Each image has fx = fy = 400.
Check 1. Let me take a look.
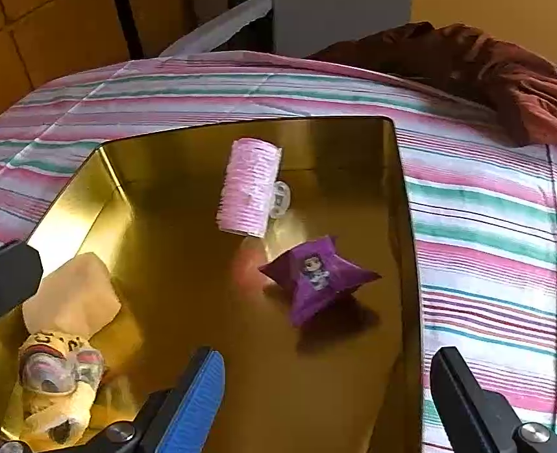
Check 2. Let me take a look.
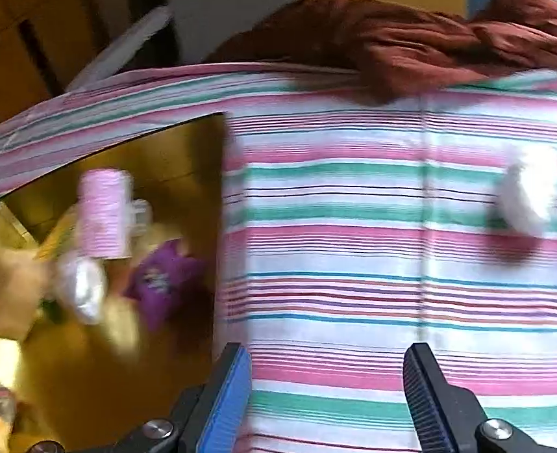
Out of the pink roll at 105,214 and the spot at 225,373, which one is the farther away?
The pink roll at 105,214
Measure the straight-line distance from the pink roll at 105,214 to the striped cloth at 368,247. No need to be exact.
Approx. 7 in
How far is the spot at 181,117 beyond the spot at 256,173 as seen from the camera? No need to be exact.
Approx. 4 in
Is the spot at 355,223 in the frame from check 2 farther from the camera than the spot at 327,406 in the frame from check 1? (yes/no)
Yes
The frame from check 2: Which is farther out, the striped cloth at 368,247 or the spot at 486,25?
The spot at 486,25
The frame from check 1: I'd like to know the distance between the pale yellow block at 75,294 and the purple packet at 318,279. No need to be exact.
Approx. 6 in
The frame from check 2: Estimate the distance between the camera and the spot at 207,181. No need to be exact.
Approx. 13 in
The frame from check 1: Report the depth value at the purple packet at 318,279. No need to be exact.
Approx. 9 in
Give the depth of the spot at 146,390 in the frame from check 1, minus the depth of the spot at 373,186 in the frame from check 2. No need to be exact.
-2 in
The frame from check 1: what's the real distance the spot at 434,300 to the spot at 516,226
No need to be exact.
Approx. 4 in
